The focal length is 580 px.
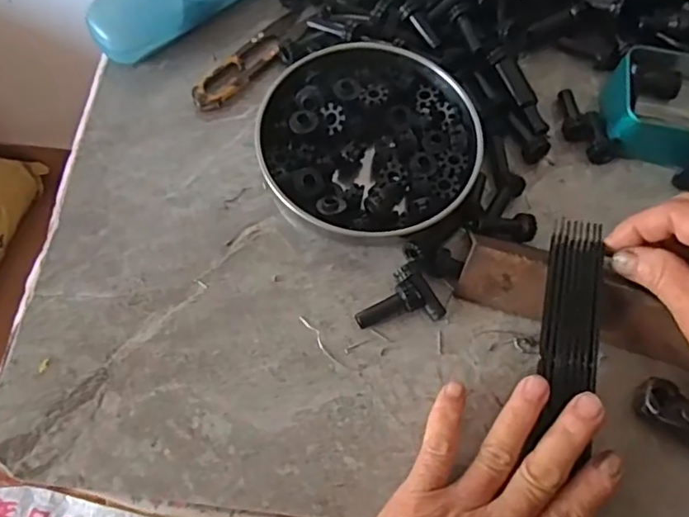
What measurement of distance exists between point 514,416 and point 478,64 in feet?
0.819

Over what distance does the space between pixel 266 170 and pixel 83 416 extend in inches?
6.94

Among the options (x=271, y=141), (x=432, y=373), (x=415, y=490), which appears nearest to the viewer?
(x=415, y=490)

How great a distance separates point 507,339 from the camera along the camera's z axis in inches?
13.76

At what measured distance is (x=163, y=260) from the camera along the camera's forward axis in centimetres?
35.0

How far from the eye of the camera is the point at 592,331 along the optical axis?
0.329 meters

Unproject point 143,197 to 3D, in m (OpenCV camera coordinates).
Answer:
(-0.129, -0.039, 0.366)

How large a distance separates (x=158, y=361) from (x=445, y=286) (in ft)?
0.580

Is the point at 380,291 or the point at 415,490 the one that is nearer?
the point at 415,490

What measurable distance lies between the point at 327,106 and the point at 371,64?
5.2 centimetres

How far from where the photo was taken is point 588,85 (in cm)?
43.9

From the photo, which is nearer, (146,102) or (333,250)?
(333,250)

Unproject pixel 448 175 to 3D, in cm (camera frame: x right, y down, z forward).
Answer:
(6.6, -5.3, 37.7)

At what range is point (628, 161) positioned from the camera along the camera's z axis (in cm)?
41.2

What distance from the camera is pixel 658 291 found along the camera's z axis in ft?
1.056

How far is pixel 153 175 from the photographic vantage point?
374mm

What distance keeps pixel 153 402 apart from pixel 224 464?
53 mm

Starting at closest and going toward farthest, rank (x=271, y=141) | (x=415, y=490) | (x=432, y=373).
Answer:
1. (x=415, y=490)
2. (x=432, y=373)
3. (x=271, y=141)

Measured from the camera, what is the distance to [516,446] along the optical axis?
11.79 inches

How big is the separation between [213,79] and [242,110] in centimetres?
3.1

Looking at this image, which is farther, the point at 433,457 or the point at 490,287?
the point at 490,287

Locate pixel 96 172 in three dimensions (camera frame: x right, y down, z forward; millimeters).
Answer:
(-163, -56, 372)

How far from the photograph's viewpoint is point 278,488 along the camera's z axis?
301 millimetres
